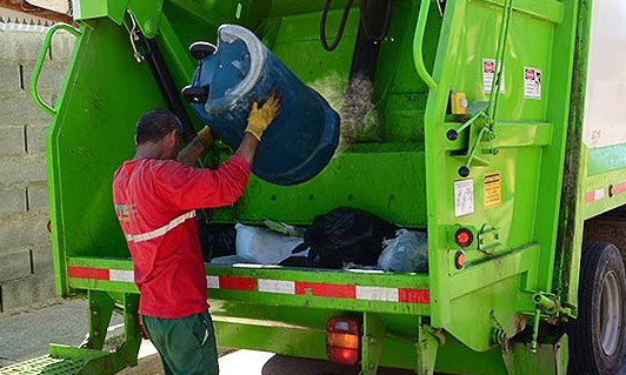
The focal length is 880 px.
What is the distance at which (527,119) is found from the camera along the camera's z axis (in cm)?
393

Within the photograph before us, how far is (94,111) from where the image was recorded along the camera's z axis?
4.39 m

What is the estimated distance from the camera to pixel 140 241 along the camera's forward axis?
3.69m

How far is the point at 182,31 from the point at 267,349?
69.3 inches

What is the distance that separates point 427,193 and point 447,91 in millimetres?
390

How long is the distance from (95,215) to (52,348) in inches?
26.7

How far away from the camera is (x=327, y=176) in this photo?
469cm

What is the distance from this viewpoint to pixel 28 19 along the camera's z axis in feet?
45.4

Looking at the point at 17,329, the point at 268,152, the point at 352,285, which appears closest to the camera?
the point at 352,285

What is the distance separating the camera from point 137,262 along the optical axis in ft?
12.3

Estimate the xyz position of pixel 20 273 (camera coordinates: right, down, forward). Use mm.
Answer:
(-2051, 601, 6337)

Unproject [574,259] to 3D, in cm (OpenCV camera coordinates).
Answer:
(124, 34, 411)

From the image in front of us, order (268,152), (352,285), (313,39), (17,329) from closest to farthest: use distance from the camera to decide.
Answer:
(352,285), (268,152), (313,39), (17,329)

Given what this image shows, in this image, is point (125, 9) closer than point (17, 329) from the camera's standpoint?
Yes

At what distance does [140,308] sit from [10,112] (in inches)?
117

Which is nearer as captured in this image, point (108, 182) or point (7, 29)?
point (108, 182)

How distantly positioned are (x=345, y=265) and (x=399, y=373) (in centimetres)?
84

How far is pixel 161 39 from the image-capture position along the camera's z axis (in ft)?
15.0

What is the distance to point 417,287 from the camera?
3.25 meters

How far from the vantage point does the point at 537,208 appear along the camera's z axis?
13.3ft

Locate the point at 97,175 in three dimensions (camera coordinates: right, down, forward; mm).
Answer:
(-1068, -60, 4429)

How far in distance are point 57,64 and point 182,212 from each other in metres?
3.43

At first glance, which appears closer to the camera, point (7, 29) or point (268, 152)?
point (268, 152)
